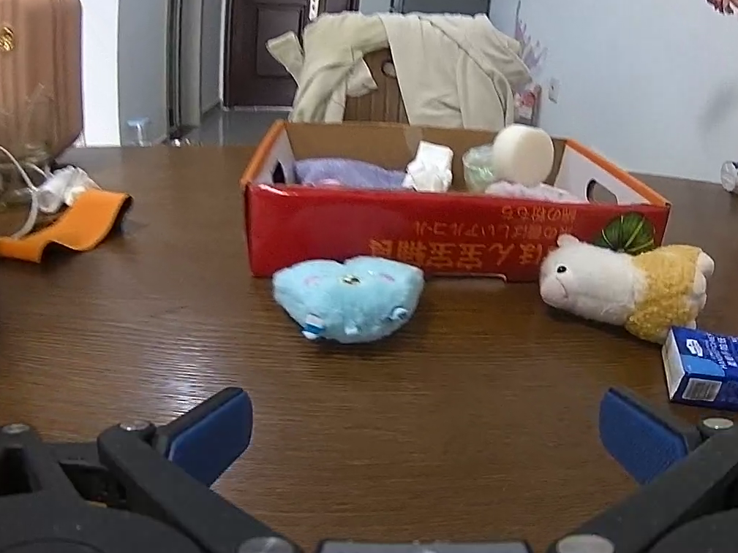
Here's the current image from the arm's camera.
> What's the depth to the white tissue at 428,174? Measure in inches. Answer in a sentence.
Measured from the camera, the white tissue at 428,174 is 20.1 in away.
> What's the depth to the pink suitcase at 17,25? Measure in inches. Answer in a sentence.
Measured from the camera, the pink suitcase at 17,25 is 17.0 in away.
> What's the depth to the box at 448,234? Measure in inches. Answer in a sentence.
Measured from the camera, the box at 448,234 is 15.2 in away.
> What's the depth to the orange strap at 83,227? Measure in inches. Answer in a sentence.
Measured from the camera, the orange strap at 83,227 is 15.9 in away.
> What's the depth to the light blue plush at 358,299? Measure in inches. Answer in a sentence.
Measured from the camera, the light blue plush at 358,299 is 12.1 in away.
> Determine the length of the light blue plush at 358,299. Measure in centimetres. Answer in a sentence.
Tip to tip, the light blue plush at 358,299 measures about 8.3 cm.
